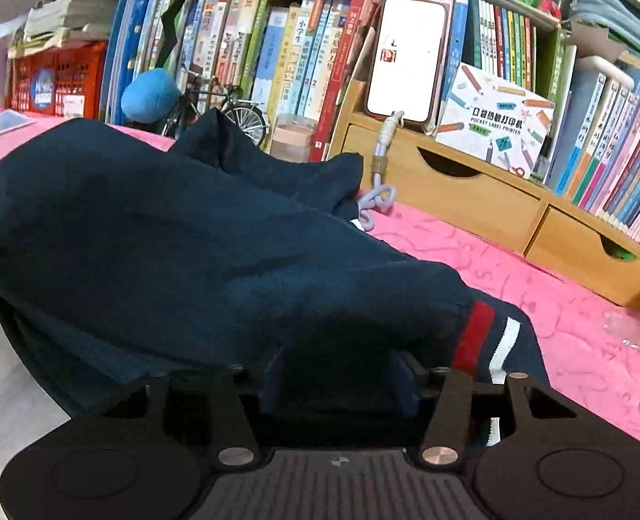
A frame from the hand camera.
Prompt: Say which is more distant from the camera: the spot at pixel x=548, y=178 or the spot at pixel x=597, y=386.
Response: the spot at pixel x=548, y=178

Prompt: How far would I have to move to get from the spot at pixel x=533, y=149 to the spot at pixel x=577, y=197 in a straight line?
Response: 3.5 inches

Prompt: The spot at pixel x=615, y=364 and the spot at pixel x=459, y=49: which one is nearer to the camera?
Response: the spot at pixel x=615, y=364

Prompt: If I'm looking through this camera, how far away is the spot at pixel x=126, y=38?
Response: 14.0 inches

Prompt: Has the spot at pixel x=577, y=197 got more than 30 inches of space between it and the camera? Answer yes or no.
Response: no

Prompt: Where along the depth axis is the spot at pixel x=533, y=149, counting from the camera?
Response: 12.0 inches

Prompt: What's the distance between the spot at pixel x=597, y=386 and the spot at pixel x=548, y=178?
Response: 9.6 inches

